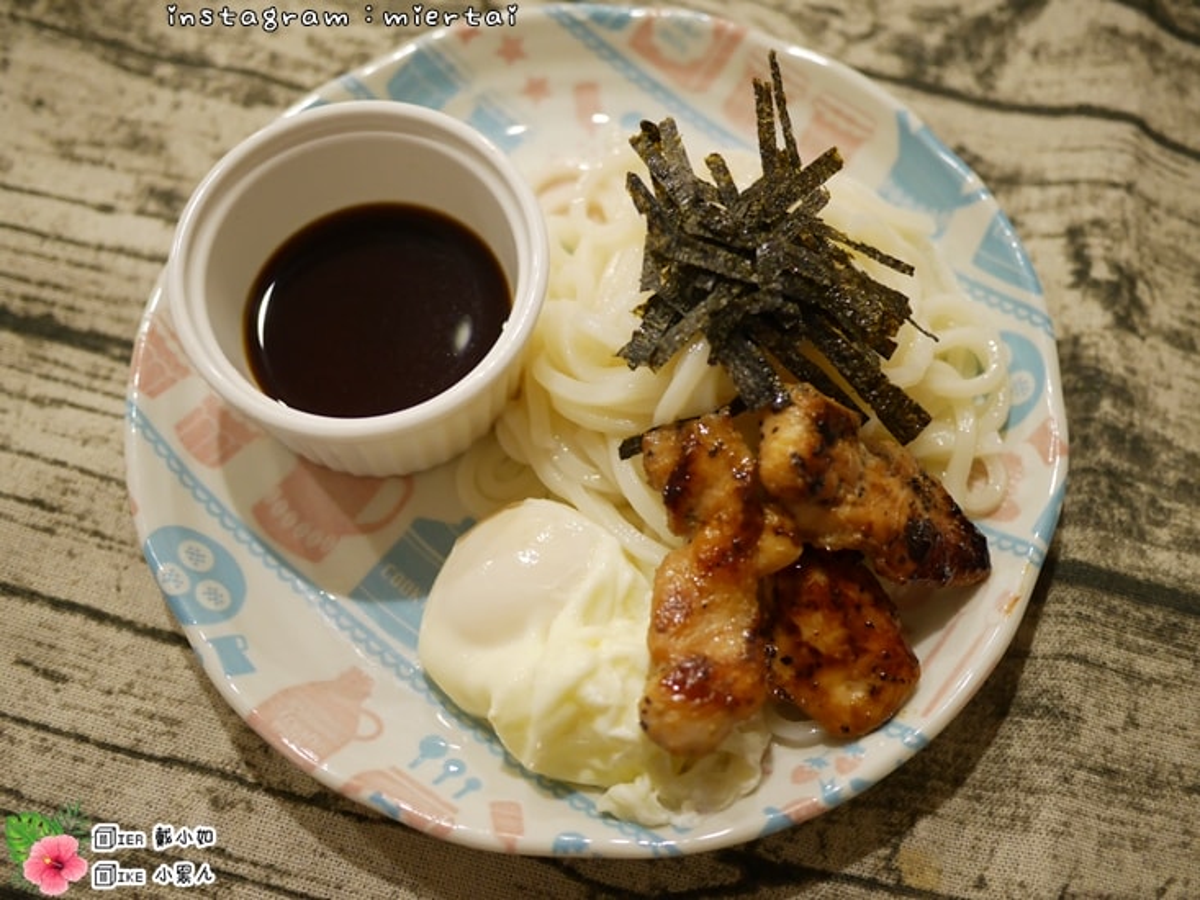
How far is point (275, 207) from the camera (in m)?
0.314
